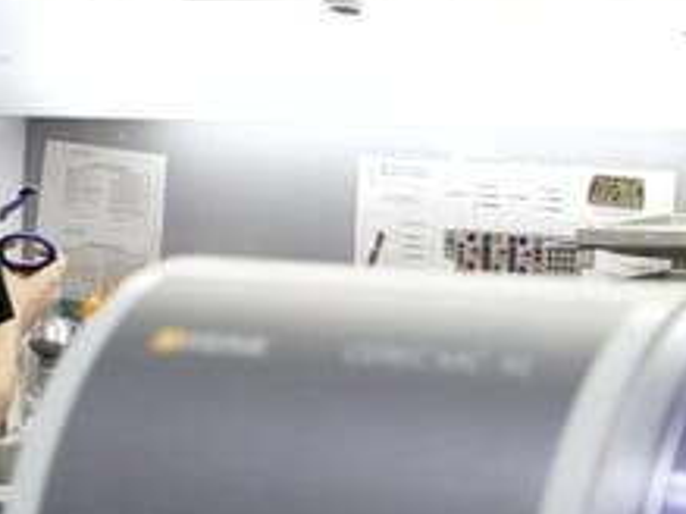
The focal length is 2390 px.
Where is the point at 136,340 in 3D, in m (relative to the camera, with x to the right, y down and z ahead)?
(-0.08, 0.03, 0.96)

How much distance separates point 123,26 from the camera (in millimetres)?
3317

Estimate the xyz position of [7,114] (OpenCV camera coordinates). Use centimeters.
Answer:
(-48, -21, 344)

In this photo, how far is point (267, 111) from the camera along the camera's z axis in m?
3.28

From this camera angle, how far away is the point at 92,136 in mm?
3438

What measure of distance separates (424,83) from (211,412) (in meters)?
2.28

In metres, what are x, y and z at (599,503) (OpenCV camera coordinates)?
(0.09, 0.09, 0.86)

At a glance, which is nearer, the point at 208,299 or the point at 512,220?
the point at 208,299

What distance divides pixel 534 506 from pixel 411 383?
0.07 m

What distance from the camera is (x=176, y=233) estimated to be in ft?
11.1

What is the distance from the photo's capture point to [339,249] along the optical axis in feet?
10.8

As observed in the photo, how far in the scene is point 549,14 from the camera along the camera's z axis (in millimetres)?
3083

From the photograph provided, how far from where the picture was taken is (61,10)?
3321 millimetres

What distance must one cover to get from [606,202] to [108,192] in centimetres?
74

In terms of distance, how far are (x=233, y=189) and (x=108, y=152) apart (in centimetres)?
20

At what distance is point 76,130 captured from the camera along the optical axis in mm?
3448

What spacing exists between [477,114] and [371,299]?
2.23 meters

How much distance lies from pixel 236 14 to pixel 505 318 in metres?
2.37

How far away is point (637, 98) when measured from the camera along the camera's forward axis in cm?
306

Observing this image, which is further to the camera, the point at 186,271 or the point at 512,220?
the point at 512,220

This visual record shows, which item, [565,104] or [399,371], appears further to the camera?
[565,104]
